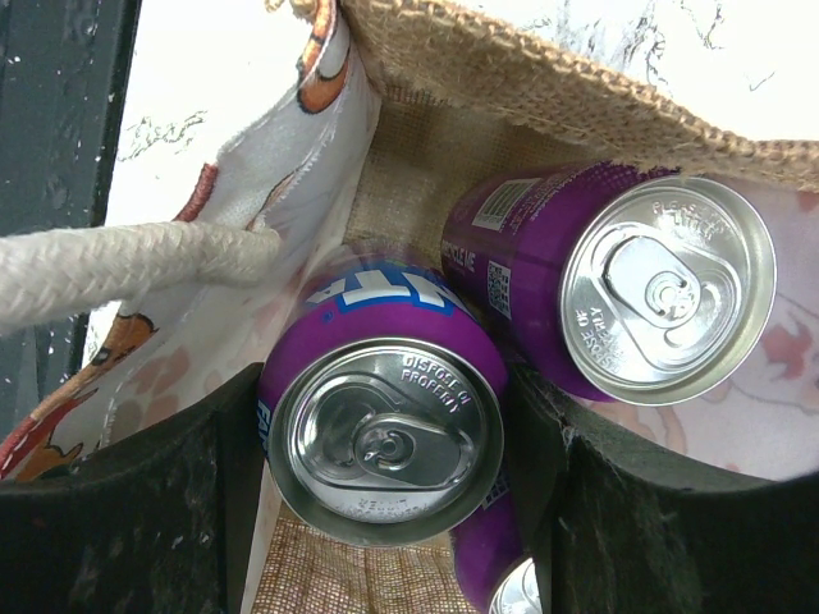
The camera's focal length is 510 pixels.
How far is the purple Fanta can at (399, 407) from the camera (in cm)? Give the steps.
Real size ≈ 5.6 cm
Opposite edges: (275, 347), (501, 457)
Size in pixels = √((501 − 275)² + (457 − 347)²) = 251 px
Distance from the camera = focal length × real size / size in pixels = 510 × 5.6 / 251 = 11.4 cm
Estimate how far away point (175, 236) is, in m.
0.066
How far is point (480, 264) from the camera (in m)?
0.146
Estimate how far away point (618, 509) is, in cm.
6.5
